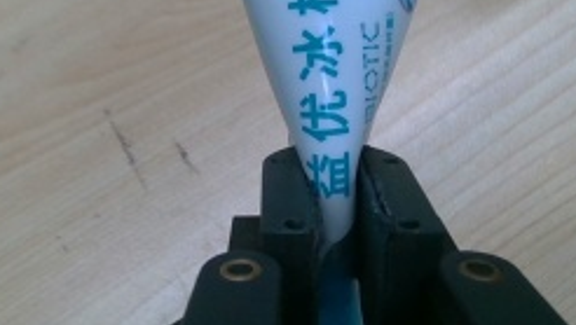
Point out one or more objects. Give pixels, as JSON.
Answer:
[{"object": "toothpaste tube", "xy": [333, 33]}]

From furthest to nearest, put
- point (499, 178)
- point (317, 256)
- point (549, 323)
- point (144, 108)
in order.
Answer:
point (144, 108) > point (499, 178) > point (317, 256) > point (549, 323)

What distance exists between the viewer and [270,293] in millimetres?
67

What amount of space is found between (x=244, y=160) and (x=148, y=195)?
0.142ft

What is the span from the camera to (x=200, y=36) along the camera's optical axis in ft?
0.748

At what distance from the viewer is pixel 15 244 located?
21.4 centimetres

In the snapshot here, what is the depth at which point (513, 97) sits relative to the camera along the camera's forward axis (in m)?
0.208

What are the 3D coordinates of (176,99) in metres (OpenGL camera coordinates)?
(-0.049, 0.028, -0.222)

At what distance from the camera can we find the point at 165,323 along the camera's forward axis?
0.200 metres

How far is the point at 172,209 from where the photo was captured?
211mm

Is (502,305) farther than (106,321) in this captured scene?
No

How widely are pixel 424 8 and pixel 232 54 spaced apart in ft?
0.282

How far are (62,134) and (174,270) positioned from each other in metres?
0.080

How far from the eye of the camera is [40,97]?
229 millimetres

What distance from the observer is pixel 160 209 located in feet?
0.692

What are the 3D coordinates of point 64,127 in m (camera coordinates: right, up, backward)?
(-0.100, 0.016, -0.224)

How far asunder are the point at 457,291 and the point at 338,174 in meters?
0.029

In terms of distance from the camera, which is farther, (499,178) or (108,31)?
(108,31)
